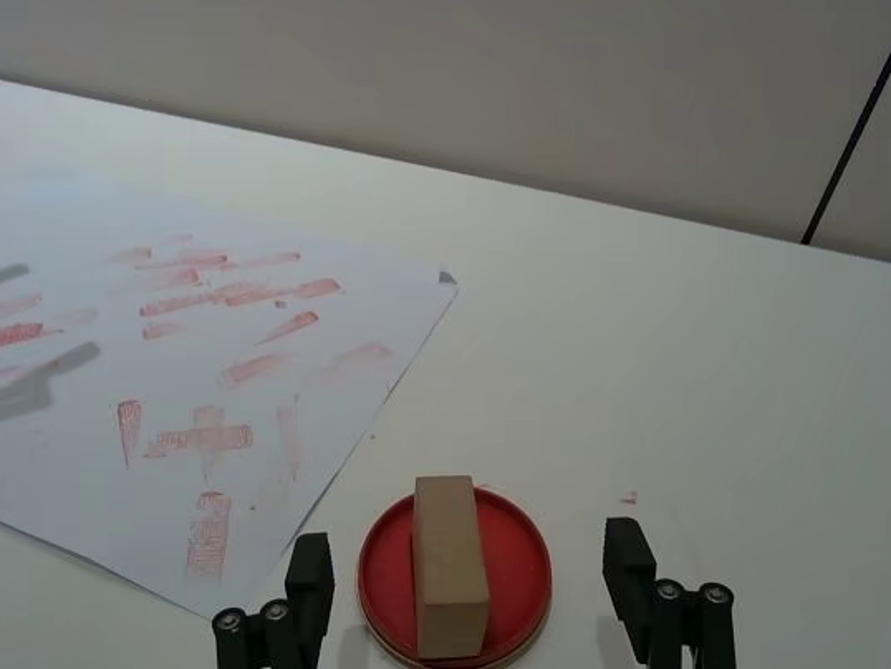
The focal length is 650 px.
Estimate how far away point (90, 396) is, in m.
0.281
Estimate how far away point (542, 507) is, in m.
0.246
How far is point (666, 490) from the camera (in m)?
0.252
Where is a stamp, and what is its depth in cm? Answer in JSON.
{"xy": [452, 562], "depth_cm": 18.0}
